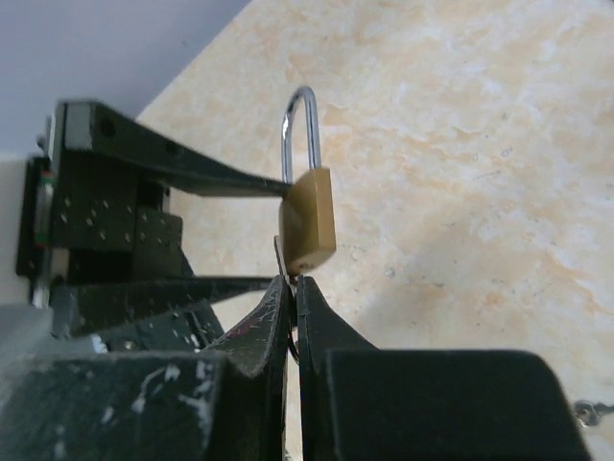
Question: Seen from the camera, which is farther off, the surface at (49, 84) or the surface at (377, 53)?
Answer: the surface at (49, 84)

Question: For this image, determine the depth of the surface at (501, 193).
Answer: approx. 31.2 centimetres

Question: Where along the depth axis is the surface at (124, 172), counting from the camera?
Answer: approx. 18.2 centimetres

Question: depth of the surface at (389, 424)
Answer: approx. 3.0 centimetres

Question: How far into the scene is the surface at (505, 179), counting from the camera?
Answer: approx. 31.5 centimetres

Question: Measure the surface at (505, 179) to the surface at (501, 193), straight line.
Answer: approx. 1.4 centimetres

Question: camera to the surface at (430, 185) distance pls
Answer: approx. 34.4 centimetres

